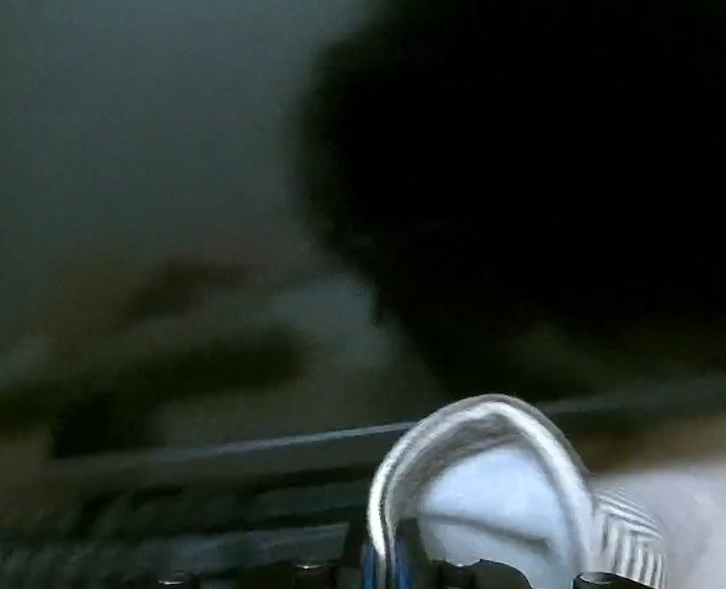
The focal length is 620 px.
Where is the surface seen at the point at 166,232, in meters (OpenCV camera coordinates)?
(-0.067, -0.022, 0.208)

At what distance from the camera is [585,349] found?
0.725 feet

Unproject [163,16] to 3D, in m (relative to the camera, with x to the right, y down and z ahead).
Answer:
(-0.064, -0.092, 0.184)

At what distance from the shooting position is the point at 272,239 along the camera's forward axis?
8.26 inches

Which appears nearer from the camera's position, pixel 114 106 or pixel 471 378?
pixel 114 106

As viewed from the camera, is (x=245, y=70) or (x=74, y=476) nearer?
(x=245, y=70)

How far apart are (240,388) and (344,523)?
2.89 inches

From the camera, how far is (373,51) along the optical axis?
0.189 m

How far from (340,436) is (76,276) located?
0.379 feet

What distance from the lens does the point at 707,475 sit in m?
0.299

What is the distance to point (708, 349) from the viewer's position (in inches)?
8.63

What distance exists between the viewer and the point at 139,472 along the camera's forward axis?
0.793 ft

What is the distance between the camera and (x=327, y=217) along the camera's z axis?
0.207 meters

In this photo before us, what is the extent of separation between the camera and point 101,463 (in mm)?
241

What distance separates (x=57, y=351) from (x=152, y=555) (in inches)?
3.87

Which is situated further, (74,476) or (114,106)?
(74,476)

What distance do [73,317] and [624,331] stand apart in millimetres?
204

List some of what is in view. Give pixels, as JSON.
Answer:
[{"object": "striped shirt", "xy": [486, 466]}]
